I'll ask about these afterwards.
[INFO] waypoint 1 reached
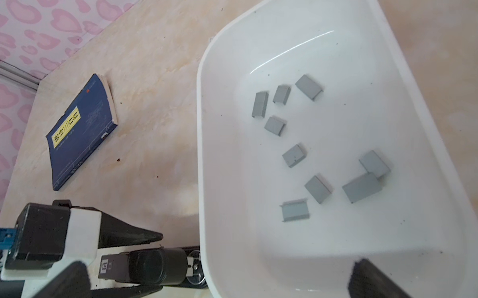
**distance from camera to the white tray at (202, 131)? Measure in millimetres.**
roughly 243 mm

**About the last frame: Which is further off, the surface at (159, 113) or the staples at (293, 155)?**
the surface at (159, 113)

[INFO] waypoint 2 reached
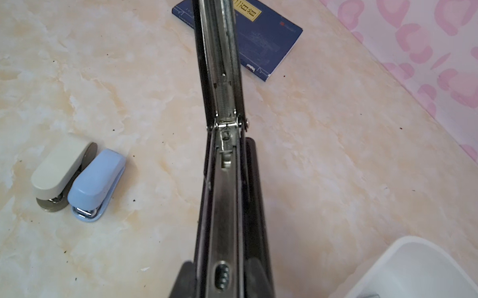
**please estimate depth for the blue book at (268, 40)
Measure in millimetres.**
roughly 434 mm

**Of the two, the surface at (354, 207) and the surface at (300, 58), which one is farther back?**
the surface at (300, 58)

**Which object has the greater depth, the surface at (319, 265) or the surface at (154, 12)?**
the surface at (154, 12)

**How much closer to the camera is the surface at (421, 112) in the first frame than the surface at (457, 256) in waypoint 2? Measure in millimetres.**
215 mm

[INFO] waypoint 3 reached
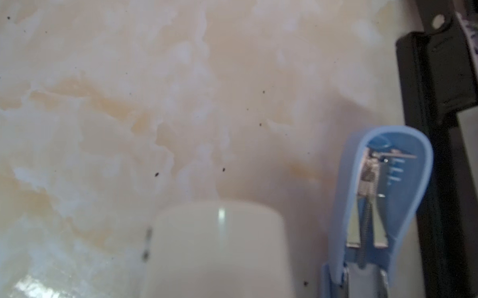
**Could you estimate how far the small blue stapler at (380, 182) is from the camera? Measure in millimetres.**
roughly 108 mm

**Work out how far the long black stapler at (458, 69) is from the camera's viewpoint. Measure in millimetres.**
roughly 127 mm

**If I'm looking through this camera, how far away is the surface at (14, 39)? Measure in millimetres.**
roughly 123 mm

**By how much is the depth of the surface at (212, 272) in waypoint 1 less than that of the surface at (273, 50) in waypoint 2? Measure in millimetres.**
227 mm

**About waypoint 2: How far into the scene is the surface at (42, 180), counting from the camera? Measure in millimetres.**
roughly 203 mm

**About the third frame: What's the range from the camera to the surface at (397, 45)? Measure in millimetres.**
roughly 153 mm

